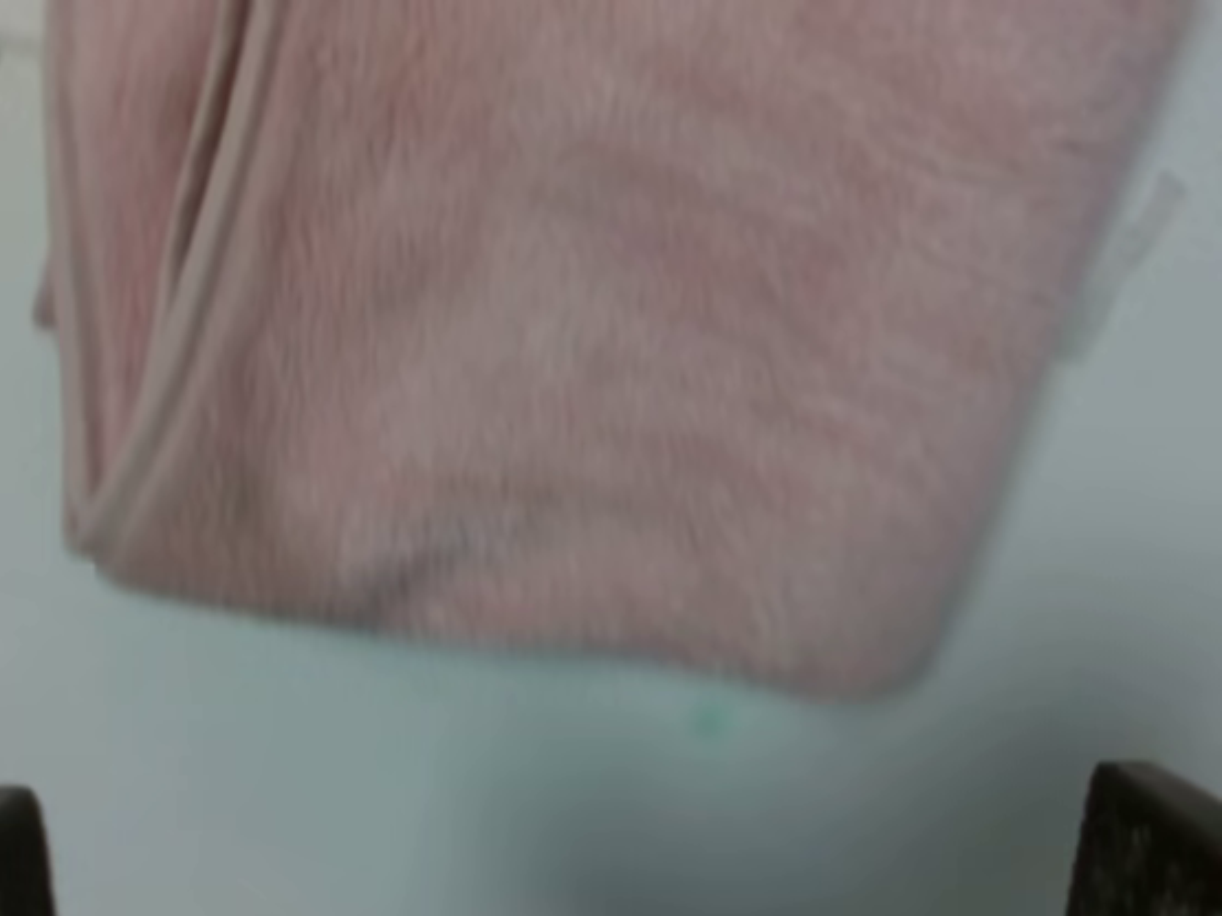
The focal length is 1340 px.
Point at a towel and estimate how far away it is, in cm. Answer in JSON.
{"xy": [348, 423], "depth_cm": 24.6}
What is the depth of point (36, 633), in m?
0.27
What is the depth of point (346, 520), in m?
0.25
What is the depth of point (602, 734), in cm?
29.5
